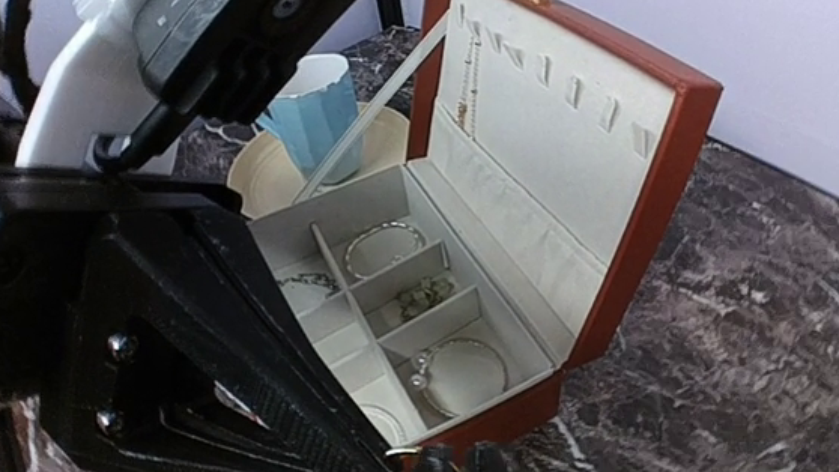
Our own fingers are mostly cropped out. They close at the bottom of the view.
tcp to the jewelry box at x=438, y=235 along the approach axis, how far -> 28.5 cm
What lateral offset separates the jewelry box at x=438, y=235 from the gripper's fingertips? -> left: 1.5 cm
How far apart are the jaw tips and the blue mug at x=311, y=111? -> 38.3 cm
